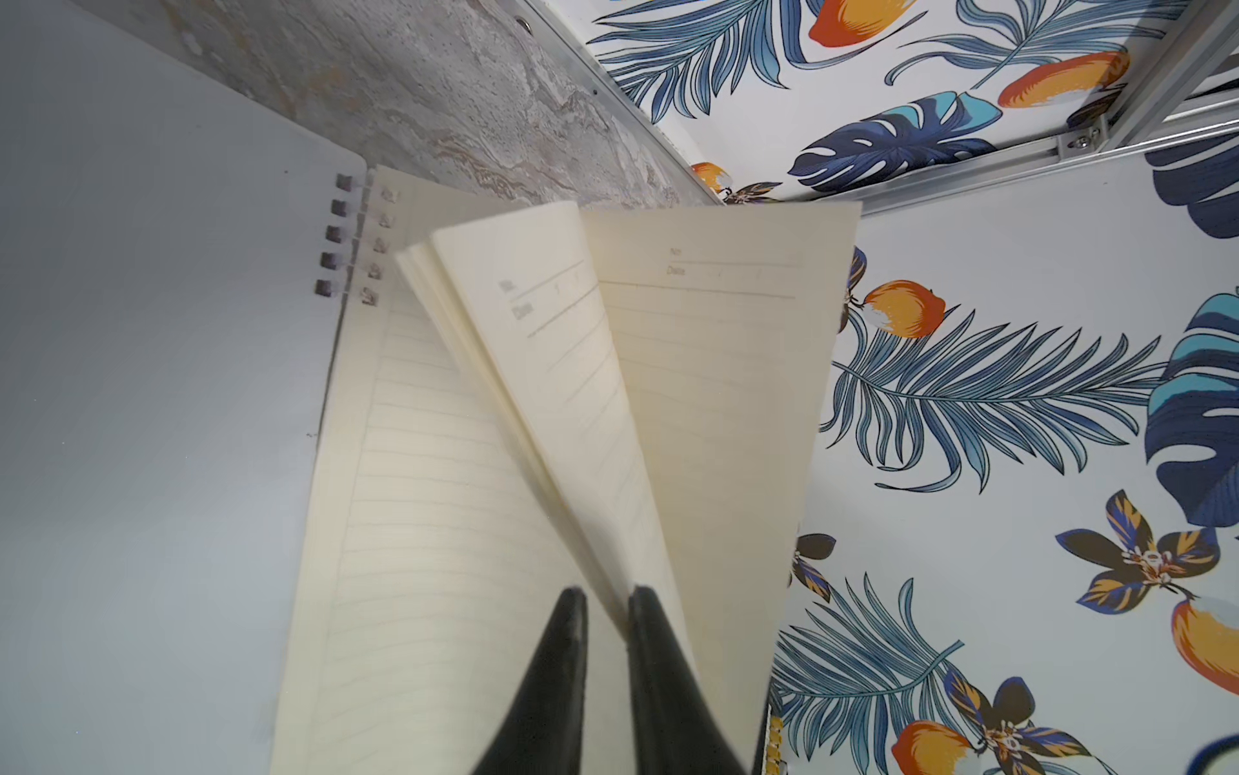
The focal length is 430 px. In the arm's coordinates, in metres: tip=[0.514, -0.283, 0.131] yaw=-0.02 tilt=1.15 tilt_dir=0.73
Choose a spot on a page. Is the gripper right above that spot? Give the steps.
Page: pixel (436, 563)
Going straight down, the gripper lands at: (342, 556)
Gap right in the image ~ 0.038 m
Gap up in the image ~ -0.008 m
Image right, in the arm's axes = (cos(yaw), sin(yaw)) = (cos(-0.02), sin(-0.02)) = (1.000, -0.020)
Image up, in the arm's axes = (-sin(yaw), cos(yaw)) = (0.020, 1.000)
Move = gap right * image right + gap up * image up = 0.038 * (1.000, -0.020) + (-0.008) * (0.020, 1.000) = (0.038, -0.009) m
Target = tip + move = (0.514, -0.283) + (0.038, -0.009) = (0.552, -0.292) m
Length of the move = sqrt(0.038**2 + (-0.009)**2) = 0.039 m
Lined up (within 0.02 m)? 0.039 >= 0.02, so no
